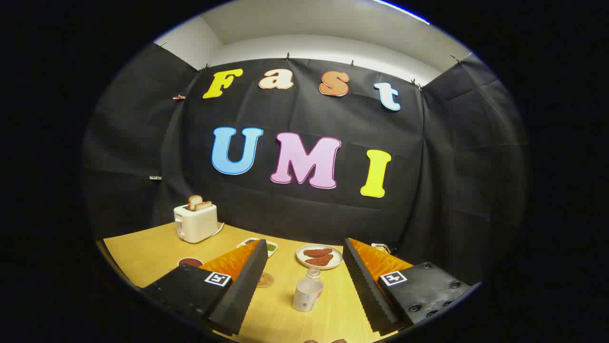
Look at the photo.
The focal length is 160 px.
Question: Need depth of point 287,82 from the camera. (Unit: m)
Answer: 0.821 meters

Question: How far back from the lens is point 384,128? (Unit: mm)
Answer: 808 millimeters

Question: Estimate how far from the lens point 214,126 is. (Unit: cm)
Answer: 80.9 centimeters

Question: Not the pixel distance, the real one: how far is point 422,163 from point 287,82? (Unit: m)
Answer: 1.045 meters

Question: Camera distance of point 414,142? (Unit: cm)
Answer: 80.5 centimeters

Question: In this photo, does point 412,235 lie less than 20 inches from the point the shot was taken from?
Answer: nope

